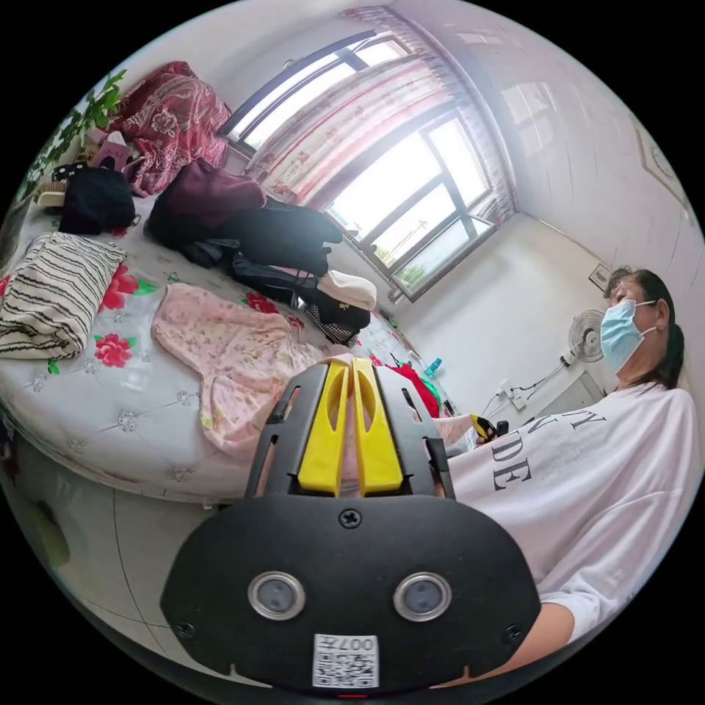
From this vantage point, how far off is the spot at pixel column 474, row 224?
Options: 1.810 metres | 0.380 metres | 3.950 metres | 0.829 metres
1.810 metres
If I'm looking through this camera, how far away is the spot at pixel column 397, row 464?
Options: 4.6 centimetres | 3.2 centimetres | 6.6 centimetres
6.6 centimetres
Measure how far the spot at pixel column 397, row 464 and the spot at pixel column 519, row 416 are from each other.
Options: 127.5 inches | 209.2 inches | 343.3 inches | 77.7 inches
77.7 inches
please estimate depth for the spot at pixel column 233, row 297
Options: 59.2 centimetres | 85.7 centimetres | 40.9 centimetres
59.2 centimetres
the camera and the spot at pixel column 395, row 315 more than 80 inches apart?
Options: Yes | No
Yes
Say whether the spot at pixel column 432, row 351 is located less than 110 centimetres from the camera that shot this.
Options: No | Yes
No
